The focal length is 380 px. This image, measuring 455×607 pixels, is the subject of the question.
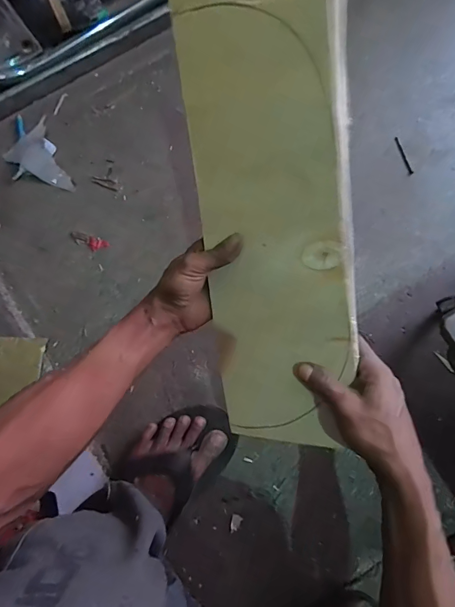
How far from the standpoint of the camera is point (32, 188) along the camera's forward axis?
65.6cm

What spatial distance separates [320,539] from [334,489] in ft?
0.224

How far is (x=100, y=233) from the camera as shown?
0.643 metres

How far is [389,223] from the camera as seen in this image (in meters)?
0.620

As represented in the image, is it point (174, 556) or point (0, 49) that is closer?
point (174, 556)

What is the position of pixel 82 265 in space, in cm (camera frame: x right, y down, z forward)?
(-23.4, -6.3, 63.3)

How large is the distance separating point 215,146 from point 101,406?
281 millimetres

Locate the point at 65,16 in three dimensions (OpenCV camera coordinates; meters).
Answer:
(-0.259, -0.464, 0.616)

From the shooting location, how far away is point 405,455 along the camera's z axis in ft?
1.055

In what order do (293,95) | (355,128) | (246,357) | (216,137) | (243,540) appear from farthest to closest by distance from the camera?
(355,128) > (243,540) > (246,357) > (216,137) > (293,95)

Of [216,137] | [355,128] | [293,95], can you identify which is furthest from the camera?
[355,128]

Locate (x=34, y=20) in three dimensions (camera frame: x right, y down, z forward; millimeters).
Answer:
(-307, -453, 614)

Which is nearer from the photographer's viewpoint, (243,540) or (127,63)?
(243,540)

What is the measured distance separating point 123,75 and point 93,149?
152 mm

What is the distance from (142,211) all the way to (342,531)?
0.575 metres

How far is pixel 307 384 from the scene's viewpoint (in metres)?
0.384

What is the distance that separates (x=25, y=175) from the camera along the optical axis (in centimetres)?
65.6

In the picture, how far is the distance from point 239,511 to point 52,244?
50.7 centimetres

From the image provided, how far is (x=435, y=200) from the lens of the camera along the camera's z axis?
627 millimetres

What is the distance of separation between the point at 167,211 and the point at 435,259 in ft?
1.480

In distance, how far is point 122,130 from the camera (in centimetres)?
66.7

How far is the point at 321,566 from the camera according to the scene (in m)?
0.542

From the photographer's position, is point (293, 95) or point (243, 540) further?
point (243, 540)
